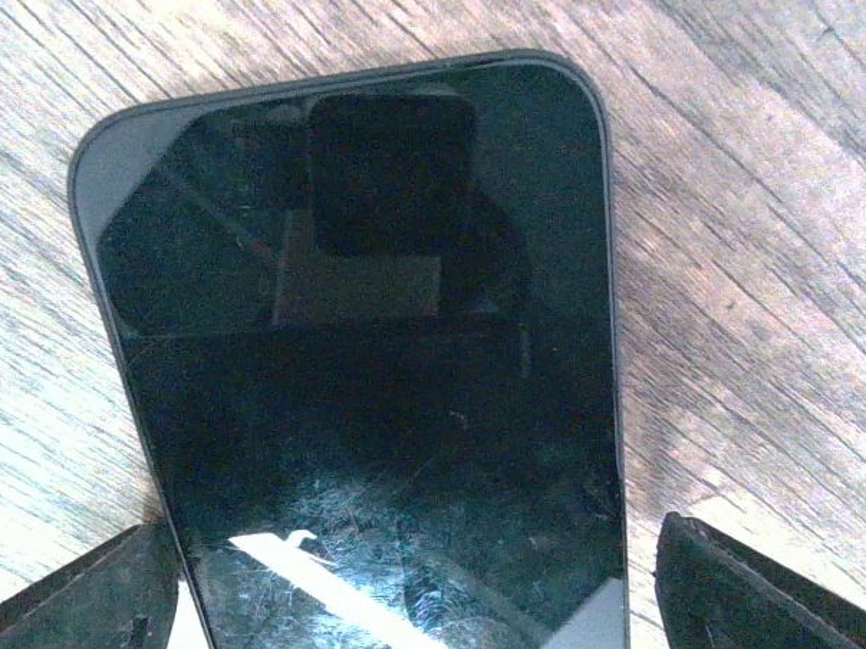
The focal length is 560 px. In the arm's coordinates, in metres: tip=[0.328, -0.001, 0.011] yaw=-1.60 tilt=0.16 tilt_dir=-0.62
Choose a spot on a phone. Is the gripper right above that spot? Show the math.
Phone: pixel (351, 272)
Going straight down, the gripper lands at: (415, 554)
Offset right in the image ~ -0.008 m
Offset up in the image ~ 0.048 m
Image right, in the arm's axes = (cos(yaw), sin(yaw)) = (cos(-1.60), sin(-1.60)) = (-0.029, -1.000)
Image up, in the arm's axes = (-sin(yaw), cos(yaw)) = (1.000, -0.029)
Move = offset right * image right + offset up * image up = -0.008 * (-0.029, -1.000) + 0.048 * (1.000, -0.029) = (0.048, 0.007) m
Target = tip + move = (0.328, -0.001) + (0.048, 0.007) = (0.376, 0.006) m
Distance to move = sqrt(0.048**2 + 0.007**2) = 0.049 m
Lined up (within 0.02 m)? 0.049 >= 0.02, so no
